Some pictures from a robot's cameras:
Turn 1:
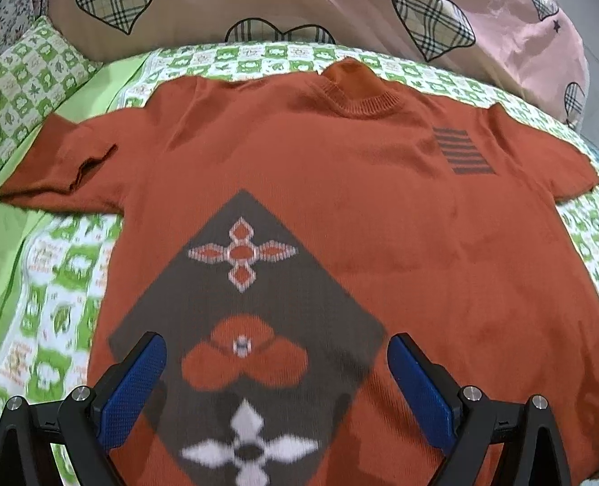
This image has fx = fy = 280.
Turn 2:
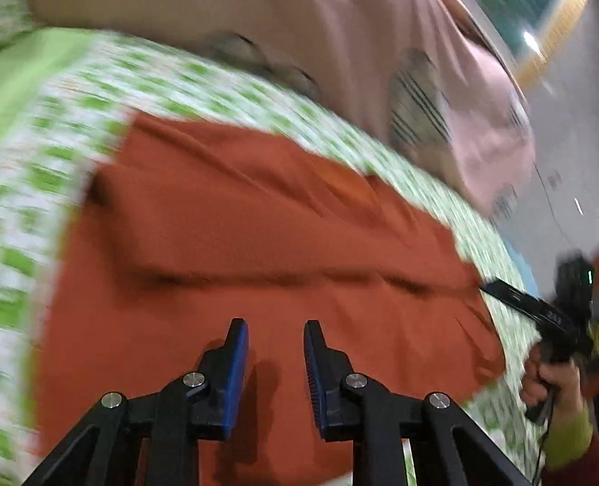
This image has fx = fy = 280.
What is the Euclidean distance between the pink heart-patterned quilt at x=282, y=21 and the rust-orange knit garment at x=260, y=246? 12.7 inches.
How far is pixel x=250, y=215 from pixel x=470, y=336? 12.0 inches.
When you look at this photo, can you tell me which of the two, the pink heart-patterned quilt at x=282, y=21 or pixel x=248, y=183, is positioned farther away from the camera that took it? The pink heart-patterned quilt at x=282, y=21.
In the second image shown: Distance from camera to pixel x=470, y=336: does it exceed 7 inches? Yes.
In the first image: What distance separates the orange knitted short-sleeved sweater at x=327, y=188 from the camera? 9.2 inches.
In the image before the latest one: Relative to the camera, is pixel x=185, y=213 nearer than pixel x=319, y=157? Yes.
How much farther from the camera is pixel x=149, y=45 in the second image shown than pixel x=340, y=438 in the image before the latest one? 5.2 inches.
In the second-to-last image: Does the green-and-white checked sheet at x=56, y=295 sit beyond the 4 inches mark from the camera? Yes.
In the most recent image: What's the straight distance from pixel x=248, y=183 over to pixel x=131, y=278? 4.6 inches.
